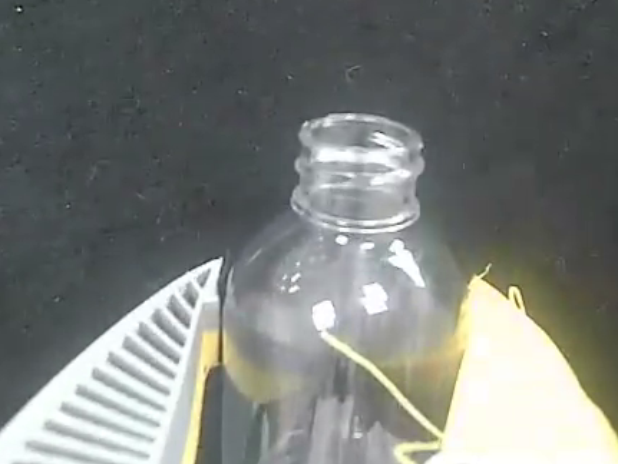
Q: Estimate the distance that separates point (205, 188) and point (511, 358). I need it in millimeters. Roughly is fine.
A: 121 mm
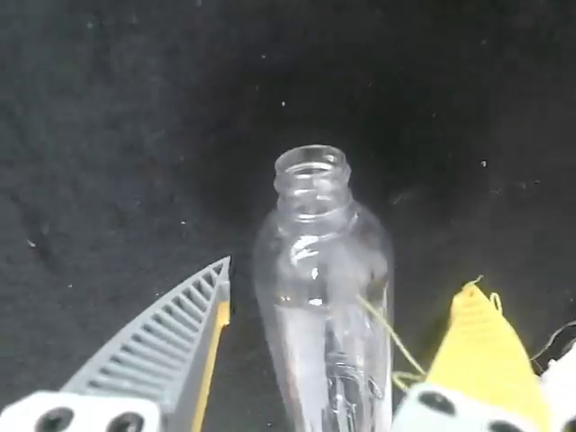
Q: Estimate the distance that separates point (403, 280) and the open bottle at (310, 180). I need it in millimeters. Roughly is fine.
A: 74 mm
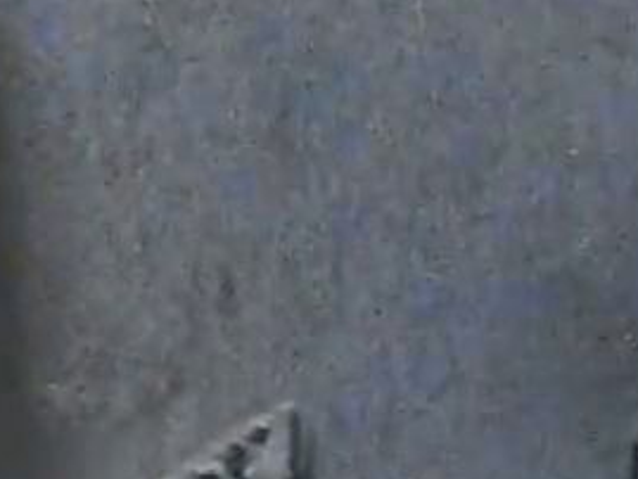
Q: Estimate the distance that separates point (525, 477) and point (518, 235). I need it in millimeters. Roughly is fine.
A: 42 mm
